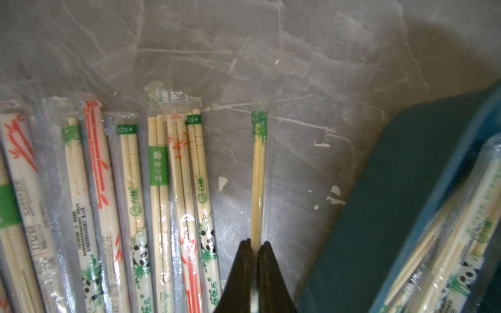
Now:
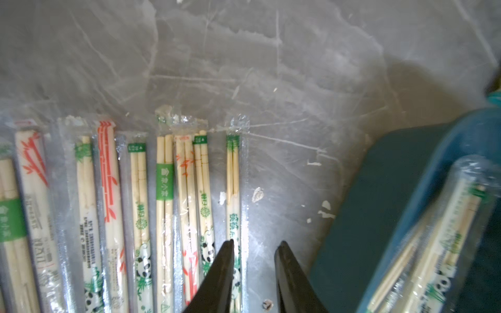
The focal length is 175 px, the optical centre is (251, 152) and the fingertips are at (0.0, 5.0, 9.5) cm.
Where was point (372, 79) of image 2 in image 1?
[390, 46]
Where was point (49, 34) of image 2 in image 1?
[26, 6]
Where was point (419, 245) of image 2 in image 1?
[442, 233]
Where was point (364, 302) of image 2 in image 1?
[380, 296]
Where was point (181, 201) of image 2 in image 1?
[175, 186]
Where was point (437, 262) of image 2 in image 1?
[461, 252]
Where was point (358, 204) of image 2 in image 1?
[371, 188]
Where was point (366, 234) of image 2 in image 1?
[381, 220]
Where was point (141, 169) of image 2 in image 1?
[132, 153]
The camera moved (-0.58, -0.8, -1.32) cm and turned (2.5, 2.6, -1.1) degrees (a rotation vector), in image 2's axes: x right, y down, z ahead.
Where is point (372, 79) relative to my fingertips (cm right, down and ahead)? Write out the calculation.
In image 1: (390, 46)
Lens distortion: small
Corrected for the turn = (390, 46) rotated by (-2.5, -2.6, 1.1) degrees = (376, 62)
Shift in y = 62 − 79 = -17 px
Pixels from centre = 62 − 152 = -90 px
Depth = (focal length × move down − pixels from centre × move ahead) / shift = (175 × (-0.8) − (-90) × (-1.32)) / (-17) = (-140 − 118.8) / (-17) = -258.8 / (-17) = 15.2 cm
Right of the camera ≈ 10.5 cm
Down from the camera ≈ -5.9 cm
From the fingertips = (right, down, depth) − fingertips = (10.5, -5.9, 15.2) − (0.0, 5.0, 9.5) = (10.5, -10.9, 5.7) cm
Is that point where the fingertips would close? no
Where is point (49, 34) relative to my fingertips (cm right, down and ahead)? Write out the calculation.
In image 1: (26, 6)
Lens distortion: small
Corrected for the turn = (26, 6) rotated by (-2.5, -2.6, 1.1) degrees = (16, 6)
Shift in x = 16 − 49 = -33 px
Pixels from centre = 16 − 251 = -235 px
Depth = (focal length × move right − pixels from centre × move ahead) / shift = (175 × (-0.58) − (-235) × (-1.32)) / (-33) = (-101.5 − 310.2) / (-33) = -411.7 / (-33) = 12.5 cm
Right of the camera ≈ -14.5 cm
Down from the camera ≈ -7.9 cm
From the fingertips = (right, down, depth) − fingertips = (-14.5, -7.9, 12.5) − (0.0, 5.0, 9.5) = (-14.5, -12.9, 3.0) cm
Is that point where the fingertips would close? no
